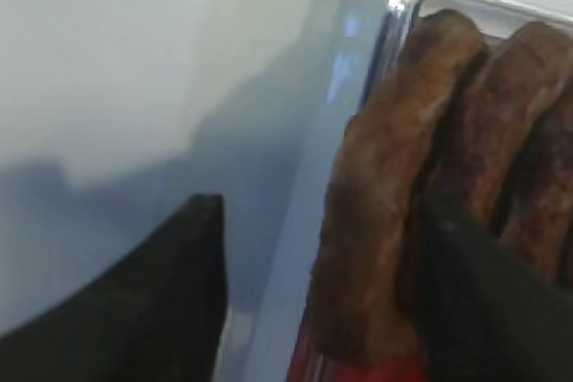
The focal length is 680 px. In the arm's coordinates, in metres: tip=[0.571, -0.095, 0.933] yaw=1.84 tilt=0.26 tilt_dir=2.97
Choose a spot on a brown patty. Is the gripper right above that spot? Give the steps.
Brown patty: pixel (563, 153)
Where the gripper would land: (309, 244)
Offset right in the picture ≈ 0.060 m
Offset up in the picture ≈ 0.017 m
Picture right, in the arm's axes = (cos(yaw), sin(yaw)) = (cos(1.84), sin(1.84)) = (-0.266, 0.964)
Picture up, in the arm's axes = (-sin(yaw), cos(yaw)) = (-0.964, -0.266)
Move = offset right × picture right + offset up × picture up = 0.060 × (-0.266, 0.964) + 0.017 × (-0.964, -0.266) = (-0.032, 0.053) m
Target = tip + move = (0.571, -0.095) + (-0.032, 0.053) = (0.539, -0.042) m
Distance to move = √((-0.032)² + 0.053²) = 0.062 m
Lined up (within 0.02 m)? 0.062 ≥ 0.02, so no
